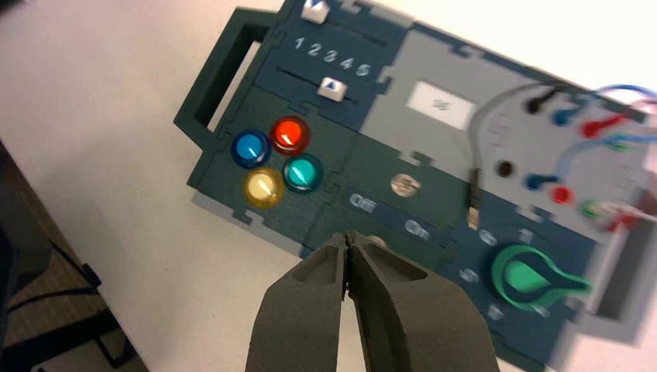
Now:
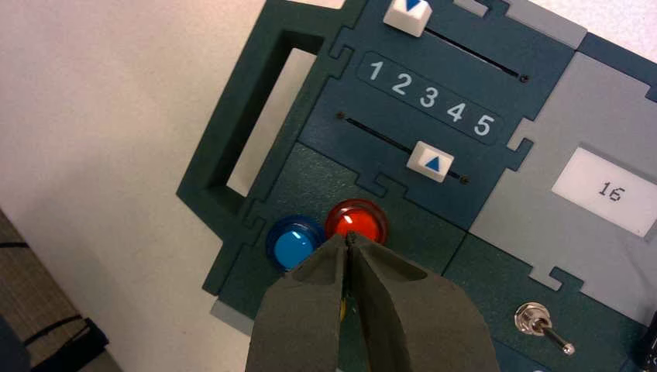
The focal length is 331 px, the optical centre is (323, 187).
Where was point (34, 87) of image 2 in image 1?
[68, 86]
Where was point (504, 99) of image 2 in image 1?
[373, 55]
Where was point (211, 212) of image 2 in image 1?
[196, 131]
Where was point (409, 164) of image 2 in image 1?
[319, 91]
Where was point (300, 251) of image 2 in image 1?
[254, 147]
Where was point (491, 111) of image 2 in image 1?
[366, 62]
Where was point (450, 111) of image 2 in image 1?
[343, 63]
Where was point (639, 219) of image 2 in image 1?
[459, 120]
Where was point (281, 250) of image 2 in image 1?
[241, 149]
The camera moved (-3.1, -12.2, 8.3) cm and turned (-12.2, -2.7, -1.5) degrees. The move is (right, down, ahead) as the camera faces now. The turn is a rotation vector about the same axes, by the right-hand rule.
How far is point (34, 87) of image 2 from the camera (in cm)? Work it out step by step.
In image 1: (68, 86)
Lens distortion: small
Corrected for the turn = (68, 86) rotated by (12.2, 2.7, 1.5) degrees = (73, 1)
Disparity in y = 1 - 87 = -86 px
Pixels from centre = 1 - 187 = -186 px
Depth = (focal length * move down - pixels from centre * move ahead) / disparity = (331 * (-12.2) - (-186) * 8.3) / (-86) = (-4038.2 - (-1543.8)) / (-86) = -2494.4 / (-86) = 29.0 cm
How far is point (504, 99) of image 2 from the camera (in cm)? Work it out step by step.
In image 1: (373, 55)
Lens distortion: small
Corrected for the turn = (373, 55) rotated by (12.2, 2.7, 1.5) degrees = (401, -36)
Disparity in y = -36 - 99 = -135 px
Pixels from centre = -36 - 187 = -223 px
Depth = (focal length * move down - pixels from centre * move ahead) / disparity = (331 * (-12.2) - (-223) * 8.3) / (-135) = (-4038.2 - (-1850.9)) / (-135) = -2187.3 / (-135) = 16.2 cm
